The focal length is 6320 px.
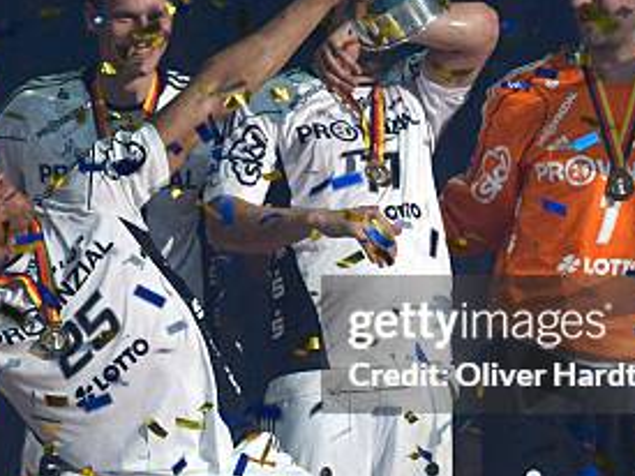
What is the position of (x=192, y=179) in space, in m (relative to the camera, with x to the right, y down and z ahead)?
(-0.33, -0.15, 16.51)

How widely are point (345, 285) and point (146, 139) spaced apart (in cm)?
78

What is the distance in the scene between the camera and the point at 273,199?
1666 centimetres

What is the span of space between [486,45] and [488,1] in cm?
154

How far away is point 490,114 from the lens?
16.7 metres

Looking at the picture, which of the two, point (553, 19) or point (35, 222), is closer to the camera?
point (35, 222)

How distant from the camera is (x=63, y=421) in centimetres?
1510

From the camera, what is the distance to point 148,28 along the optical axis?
16351mm

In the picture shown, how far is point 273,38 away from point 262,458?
42.0 inches

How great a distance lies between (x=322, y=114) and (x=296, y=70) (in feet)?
1.12

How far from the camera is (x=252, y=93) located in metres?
16.2

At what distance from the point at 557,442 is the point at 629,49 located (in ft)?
3.44

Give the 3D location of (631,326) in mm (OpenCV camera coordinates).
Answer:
(802, 227, 16177)

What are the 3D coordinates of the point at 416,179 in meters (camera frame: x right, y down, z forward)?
(0.26, -0.15, 16.51)

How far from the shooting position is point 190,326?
15280 millimetres

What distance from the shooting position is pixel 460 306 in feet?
54.8

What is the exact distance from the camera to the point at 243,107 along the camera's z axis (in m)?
16.4

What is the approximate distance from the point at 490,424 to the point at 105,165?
122 centimetres

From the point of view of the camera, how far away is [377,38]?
52.2ft

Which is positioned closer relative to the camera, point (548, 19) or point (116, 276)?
point (116, 276)
